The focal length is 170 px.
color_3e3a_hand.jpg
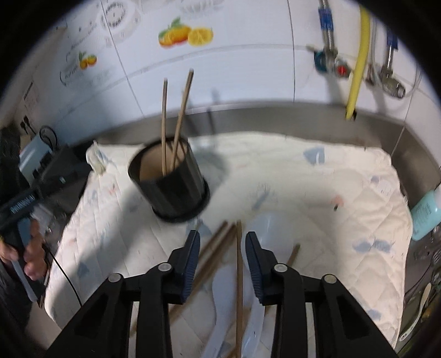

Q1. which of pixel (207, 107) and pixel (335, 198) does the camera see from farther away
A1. pixel (207, 107)

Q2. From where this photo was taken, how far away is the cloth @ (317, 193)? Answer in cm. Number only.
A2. 26.0

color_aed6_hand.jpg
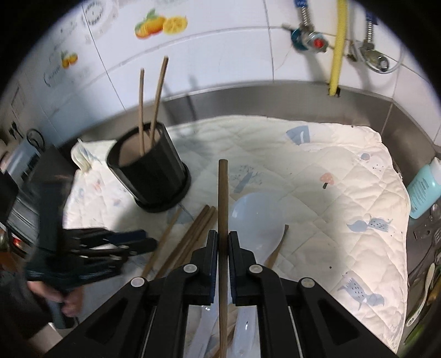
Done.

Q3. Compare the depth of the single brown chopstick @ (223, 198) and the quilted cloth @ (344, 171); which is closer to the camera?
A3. single brown chopstick

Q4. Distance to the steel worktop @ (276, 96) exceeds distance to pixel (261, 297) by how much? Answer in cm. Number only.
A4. 20.0

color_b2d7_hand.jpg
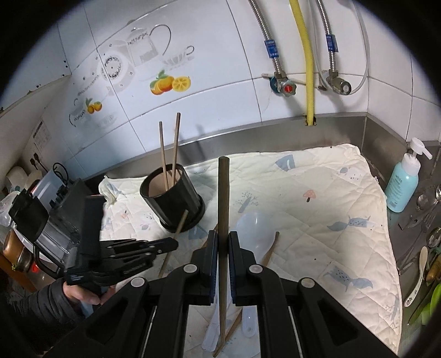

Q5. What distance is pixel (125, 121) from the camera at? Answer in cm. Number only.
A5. 38.1

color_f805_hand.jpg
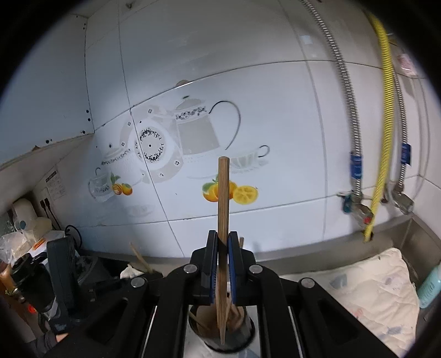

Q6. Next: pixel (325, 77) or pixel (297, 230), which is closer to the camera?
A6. pixel (325, 77)

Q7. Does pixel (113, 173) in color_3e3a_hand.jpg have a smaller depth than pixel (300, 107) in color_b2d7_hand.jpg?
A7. No.

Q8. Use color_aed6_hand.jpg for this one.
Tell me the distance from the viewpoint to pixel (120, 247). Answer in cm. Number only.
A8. 16.0

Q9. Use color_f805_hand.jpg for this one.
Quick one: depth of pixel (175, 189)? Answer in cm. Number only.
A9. 31.9

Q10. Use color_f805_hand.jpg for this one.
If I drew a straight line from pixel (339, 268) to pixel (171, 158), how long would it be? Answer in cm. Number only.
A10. 44.2

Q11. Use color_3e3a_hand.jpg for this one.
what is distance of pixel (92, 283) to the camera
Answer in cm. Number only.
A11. 21.9

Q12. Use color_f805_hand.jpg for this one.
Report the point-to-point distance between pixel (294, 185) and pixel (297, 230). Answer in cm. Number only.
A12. 10.1

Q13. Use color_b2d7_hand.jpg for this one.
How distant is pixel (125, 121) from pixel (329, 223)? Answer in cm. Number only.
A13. 53.3

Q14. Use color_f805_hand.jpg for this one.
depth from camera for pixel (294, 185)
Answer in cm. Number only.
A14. 27.9

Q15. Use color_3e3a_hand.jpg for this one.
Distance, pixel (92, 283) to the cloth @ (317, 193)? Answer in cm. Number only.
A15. 45.7

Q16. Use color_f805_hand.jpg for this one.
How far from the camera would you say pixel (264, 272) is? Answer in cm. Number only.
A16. 7.5

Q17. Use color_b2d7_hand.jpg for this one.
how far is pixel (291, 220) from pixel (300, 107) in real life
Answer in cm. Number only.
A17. 26.6

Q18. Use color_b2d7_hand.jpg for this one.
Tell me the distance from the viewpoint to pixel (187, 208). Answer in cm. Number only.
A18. 33.0

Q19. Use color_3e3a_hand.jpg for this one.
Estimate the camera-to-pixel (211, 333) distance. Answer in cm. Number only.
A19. 16.3

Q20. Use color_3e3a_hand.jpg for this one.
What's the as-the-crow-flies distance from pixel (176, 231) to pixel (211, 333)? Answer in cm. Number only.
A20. 17.2

